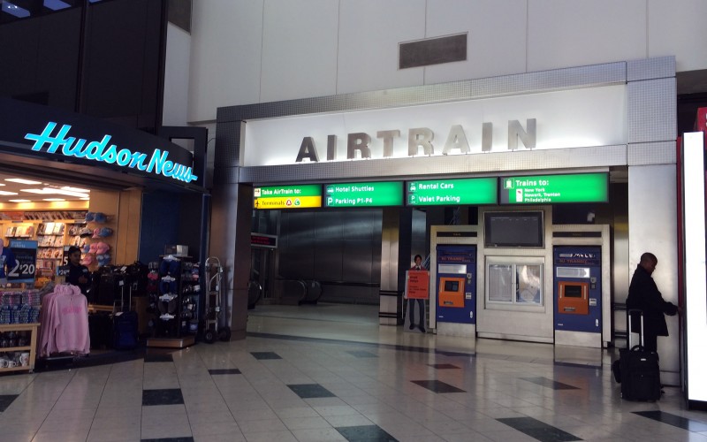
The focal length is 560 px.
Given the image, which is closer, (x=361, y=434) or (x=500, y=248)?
(x=361, y=434)

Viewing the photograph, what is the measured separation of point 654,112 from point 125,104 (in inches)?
335

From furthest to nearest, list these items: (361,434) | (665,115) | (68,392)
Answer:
1. (665,115)
2. (68,392)
3. (361,434)

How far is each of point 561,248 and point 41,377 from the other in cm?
798

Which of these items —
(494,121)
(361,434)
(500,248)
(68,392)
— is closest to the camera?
(361,434)

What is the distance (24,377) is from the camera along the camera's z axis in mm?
5676

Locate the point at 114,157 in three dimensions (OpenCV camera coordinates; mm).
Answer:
(-3053, -807, 7121)

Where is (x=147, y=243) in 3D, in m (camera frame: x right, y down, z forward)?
(-3.26, 0.36, 8.82)

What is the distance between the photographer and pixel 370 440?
12.8 ft

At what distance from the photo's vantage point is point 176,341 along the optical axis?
25.8ft

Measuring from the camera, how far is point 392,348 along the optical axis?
334 inches

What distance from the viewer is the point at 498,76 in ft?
24.5

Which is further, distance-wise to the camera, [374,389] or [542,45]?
[542,45]

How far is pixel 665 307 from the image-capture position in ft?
19.1

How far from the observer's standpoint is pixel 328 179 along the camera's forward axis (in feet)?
27.9

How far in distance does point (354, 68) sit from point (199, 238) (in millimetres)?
3665

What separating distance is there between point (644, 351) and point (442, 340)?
4276 millimetres

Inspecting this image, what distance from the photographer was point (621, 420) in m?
4.74

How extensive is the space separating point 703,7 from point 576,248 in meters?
4.30

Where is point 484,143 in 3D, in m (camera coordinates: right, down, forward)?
(1.78, -1.05, 7.57)

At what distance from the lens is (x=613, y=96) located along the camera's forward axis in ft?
22.8

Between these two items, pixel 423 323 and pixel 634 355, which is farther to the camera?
pixel 423 323

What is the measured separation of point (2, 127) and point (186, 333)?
372 cm
